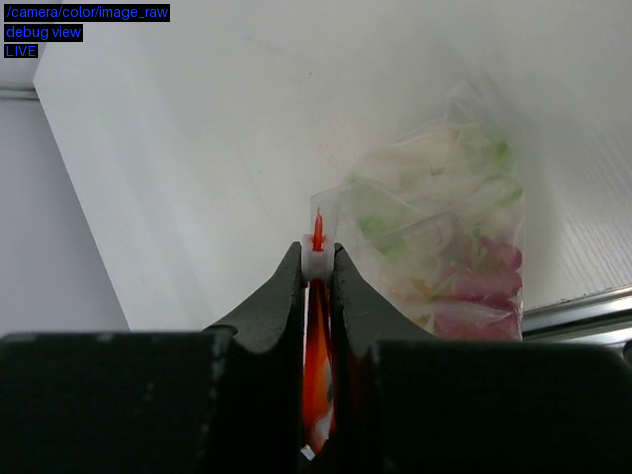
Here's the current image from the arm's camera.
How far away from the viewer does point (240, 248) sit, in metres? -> 0.532 meters.
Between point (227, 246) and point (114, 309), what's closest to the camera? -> Point (227, 246).
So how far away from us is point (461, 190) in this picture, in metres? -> 0.327 meters.
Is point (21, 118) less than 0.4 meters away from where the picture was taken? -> No.
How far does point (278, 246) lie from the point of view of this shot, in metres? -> 0.490 meters.
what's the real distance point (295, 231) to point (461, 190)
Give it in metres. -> 0.202 meters.
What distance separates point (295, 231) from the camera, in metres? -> 0.470 meters.
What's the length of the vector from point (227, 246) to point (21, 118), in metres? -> 0.730 meters.
